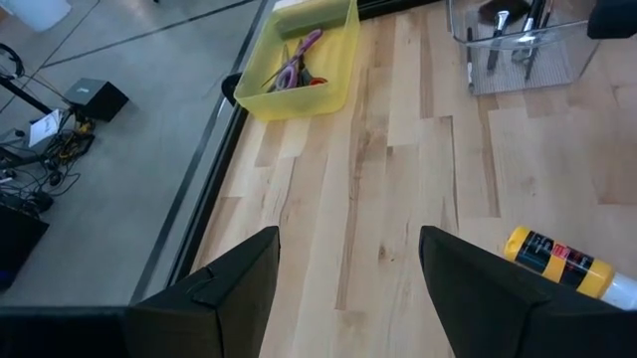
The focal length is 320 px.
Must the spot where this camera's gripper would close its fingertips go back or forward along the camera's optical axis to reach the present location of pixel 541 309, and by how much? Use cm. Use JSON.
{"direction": "back", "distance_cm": 5.2}

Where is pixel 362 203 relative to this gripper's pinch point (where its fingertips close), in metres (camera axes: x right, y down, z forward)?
(0.044, 0.009, 0.310)

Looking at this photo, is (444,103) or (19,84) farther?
(19,84)

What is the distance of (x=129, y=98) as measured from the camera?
2.941 meters

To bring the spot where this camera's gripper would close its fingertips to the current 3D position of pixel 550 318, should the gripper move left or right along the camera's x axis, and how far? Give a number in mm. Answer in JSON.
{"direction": "right", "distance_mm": 29}

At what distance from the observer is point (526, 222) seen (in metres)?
0.334

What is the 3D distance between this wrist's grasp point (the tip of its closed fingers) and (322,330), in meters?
0.283

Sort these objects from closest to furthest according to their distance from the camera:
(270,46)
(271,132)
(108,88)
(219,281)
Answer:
1. (219,281)
2. (271,132)
3. (270,46)
4. (108,88)

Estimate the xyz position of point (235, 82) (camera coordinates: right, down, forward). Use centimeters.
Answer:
(-17.1, -19.9, 64.1)

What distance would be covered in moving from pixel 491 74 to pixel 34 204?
3166mm

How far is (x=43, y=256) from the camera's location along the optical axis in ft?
7.151

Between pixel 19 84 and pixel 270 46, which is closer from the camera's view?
pixel 270 46

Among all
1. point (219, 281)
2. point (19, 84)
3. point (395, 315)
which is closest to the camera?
point (219, 281)

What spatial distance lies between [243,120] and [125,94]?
301.7cm

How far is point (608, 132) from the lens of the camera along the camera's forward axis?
351 millimetres

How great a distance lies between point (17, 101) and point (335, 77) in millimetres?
4678

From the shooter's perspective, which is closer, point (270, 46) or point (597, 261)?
point (597, 261)

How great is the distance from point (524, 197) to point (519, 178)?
0.024 meters

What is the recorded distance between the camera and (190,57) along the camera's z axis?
9.591ft

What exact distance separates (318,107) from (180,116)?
2248 mm

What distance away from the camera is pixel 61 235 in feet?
7.316

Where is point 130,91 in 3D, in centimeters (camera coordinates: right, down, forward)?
(-179.5, -84.9, 301.4)

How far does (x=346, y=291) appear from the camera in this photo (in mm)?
366

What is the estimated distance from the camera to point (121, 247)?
6.369 ft

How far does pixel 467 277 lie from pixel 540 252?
267 mm

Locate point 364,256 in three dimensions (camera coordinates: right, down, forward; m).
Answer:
(0.051, 0.088, 0.381)

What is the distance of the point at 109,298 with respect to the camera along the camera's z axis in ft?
5.752
